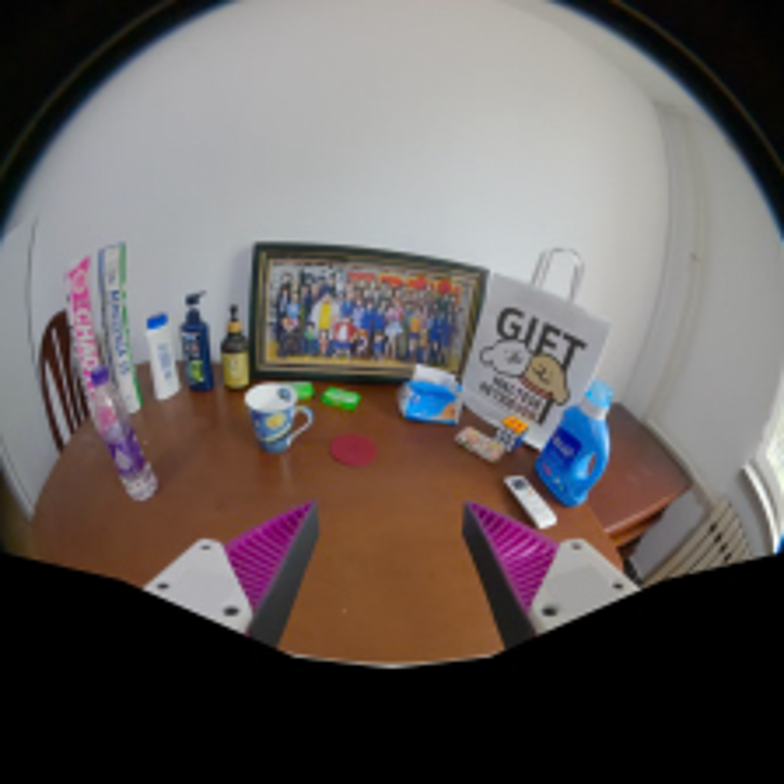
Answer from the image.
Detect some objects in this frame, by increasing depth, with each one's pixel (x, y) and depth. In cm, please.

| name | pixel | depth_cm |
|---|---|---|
| blue detergent bottle | [575, 456] | 49.2 |
| white remote control | [526, 495] | 50.3 |
| white shampoo bottle | [159, 337] | 52.3 |
| blue and white mug | [271, 404] | 54.0 |
| red round coaster | [351, 449] | 57.9 |
| dark blue pump bottle | [197, 362] | 60.2 |
| white gift bag | [533, 355] | 61.7 |
| green small box | [334, 397] | 69.1 |
| green small box | [302, 390] | 70.4 |
| framed group photo | [316, 313] | 72.1 |

